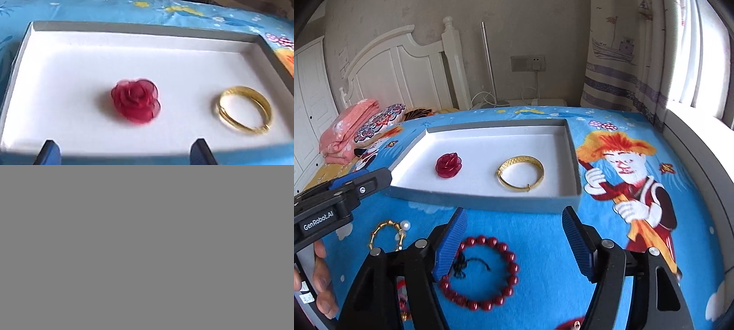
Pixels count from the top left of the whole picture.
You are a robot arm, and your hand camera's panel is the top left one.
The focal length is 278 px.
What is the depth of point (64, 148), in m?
0.215
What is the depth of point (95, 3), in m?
0.399
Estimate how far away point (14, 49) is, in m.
0.304
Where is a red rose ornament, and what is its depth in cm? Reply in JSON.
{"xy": [135, 101], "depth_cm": 23.6}
